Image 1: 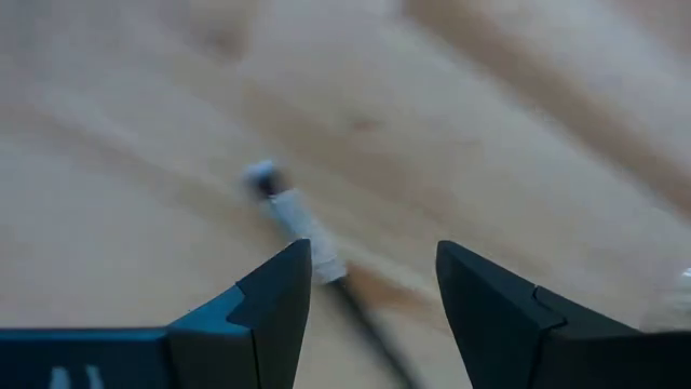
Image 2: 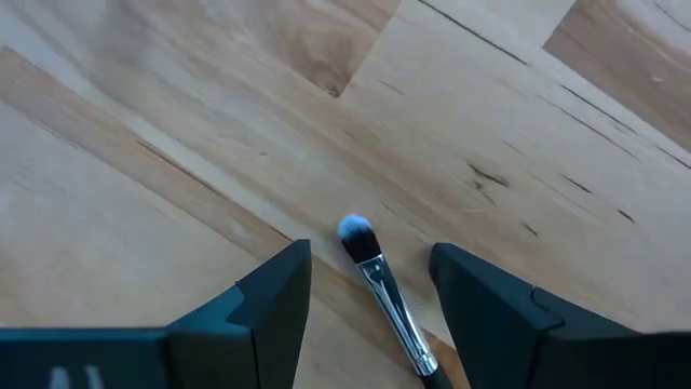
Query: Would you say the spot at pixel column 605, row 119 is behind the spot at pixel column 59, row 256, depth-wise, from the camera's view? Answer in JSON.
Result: {"value": false}
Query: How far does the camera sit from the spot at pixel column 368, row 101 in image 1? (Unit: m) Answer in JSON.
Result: {"value_m": 0.131}
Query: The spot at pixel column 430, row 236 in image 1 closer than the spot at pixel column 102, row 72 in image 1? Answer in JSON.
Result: {"value": false}
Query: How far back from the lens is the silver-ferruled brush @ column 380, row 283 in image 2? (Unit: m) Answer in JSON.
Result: {"value_m": 0.106}
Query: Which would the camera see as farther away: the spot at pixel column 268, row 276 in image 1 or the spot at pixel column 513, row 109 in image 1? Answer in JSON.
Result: {"value": "spot at pixel column 513, row 109 in image 1"}
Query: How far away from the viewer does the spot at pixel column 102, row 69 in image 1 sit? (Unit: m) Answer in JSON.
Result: {"value_m": 0.120}
